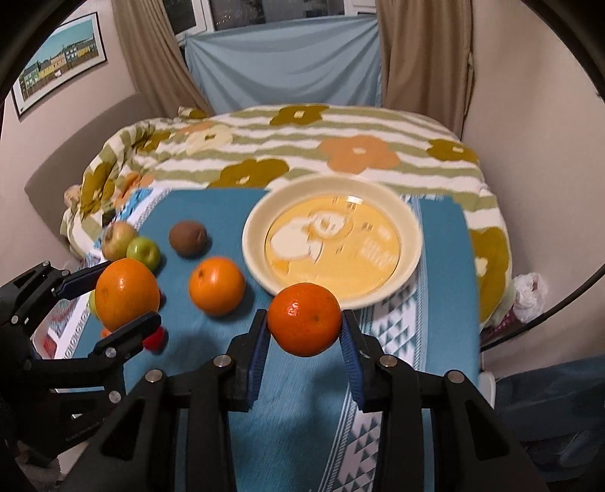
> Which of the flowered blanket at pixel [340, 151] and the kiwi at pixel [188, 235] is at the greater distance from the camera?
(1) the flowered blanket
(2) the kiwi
1
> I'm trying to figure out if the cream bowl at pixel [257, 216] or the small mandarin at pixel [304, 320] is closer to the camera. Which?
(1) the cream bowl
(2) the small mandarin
2
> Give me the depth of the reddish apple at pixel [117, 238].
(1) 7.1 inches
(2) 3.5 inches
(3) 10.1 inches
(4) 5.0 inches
3
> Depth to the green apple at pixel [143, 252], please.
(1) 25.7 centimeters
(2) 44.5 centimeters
1
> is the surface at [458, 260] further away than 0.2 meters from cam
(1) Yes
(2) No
1
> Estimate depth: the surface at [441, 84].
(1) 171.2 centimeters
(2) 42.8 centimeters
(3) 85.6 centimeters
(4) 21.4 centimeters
3
